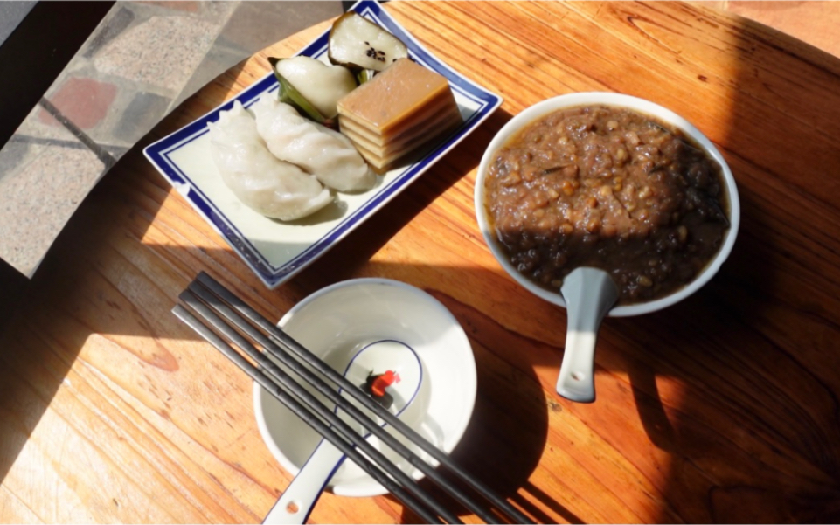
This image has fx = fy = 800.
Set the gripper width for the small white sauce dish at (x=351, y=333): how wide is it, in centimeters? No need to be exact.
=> About 11 centimeters
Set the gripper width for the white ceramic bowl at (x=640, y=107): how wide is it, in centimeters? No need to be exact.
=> About 14 centimeters
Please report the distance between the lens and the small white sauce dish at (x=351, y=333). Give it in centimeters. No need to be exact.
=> About 43 centimeters
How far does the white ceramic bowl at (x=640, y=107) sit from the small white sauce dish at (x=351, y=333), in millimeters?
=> About 200 millimeters
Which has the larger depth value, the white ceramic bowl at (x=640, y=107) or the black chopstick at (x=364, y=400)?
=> The white ceramic bowl
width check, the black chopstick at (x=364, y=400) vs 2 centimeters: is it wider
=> No
